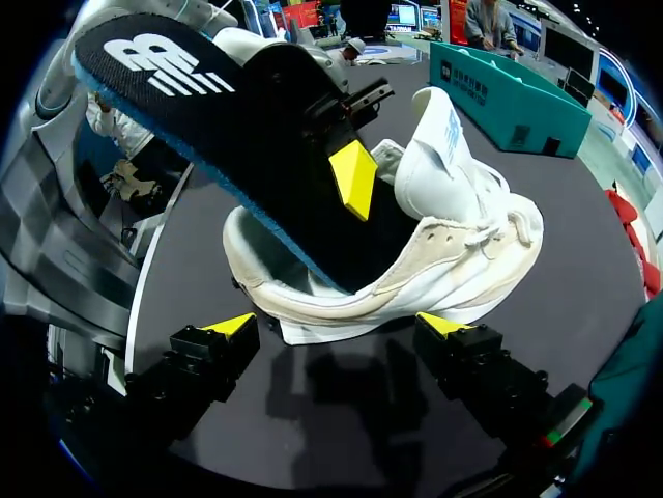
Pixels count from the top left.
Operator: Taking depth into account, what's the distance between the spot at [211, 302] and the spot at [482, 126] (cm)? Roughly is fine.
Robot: 53 cm
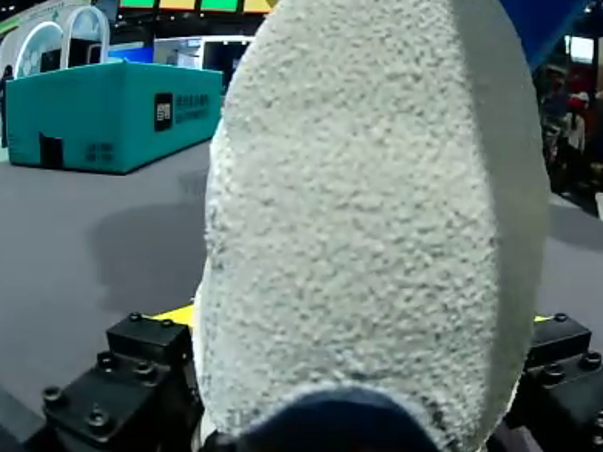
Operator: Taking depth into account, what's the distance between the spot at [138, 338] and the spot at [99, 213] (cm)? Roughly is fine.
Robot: 24 cm
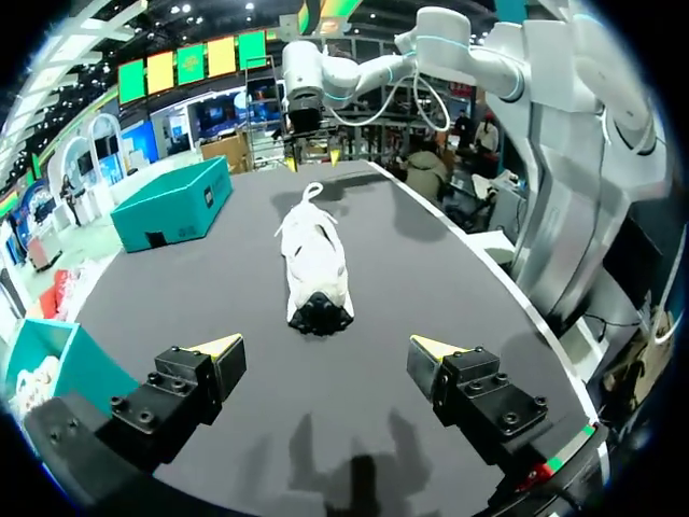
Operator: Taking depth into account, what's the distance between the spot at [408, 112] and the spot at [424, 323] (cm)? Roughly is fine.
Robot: 277 cm
